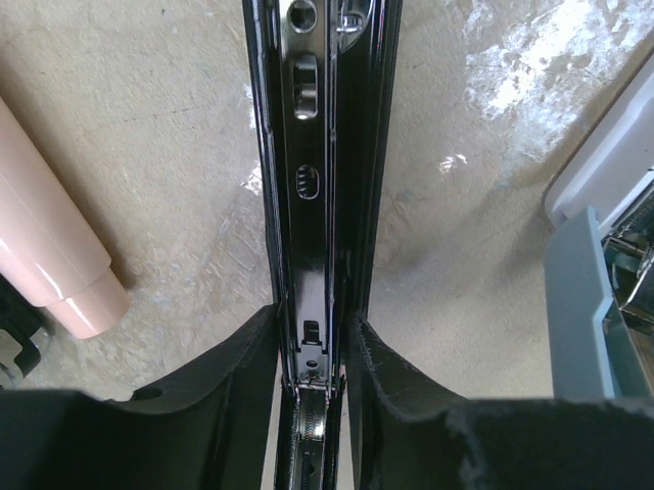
Check: the spot at pixel 425,277 nearer than 9.1 cm to camera?
Answer: no
Is the separation between the spot at pixel 183,116 and the camera under 5.9 cm?
Answer: no
How far is it from the spot at pixel 284,380 over to the spot at pixel 212,22? (Unit: cm) Leave out the unit.
Answer: 11.6
Work out how far the spot at pixel 425,277 is from the spot at pixel 371,330. (Unit: cm) Leave out the unit.
Answer: 4.7
How far is the spot at pixel 320,455 from me, looking through this camera? (Unit: cm) Leave out the unit.
Answer: 14.5
What's the range from the camera to the spot at pixel 371,330? (Unit: cm) Leave out the unit.
Answer: 11.3
Check the photo: how much farther is the spot at pixel 284,380 than the spot at pixel 212,22? (Unit: cm) Leave out the unit.
Answer: 2.5
Range to the spot at pixel 559,145? (Unit: cm) Leave out the unit.
Answer: 12.2
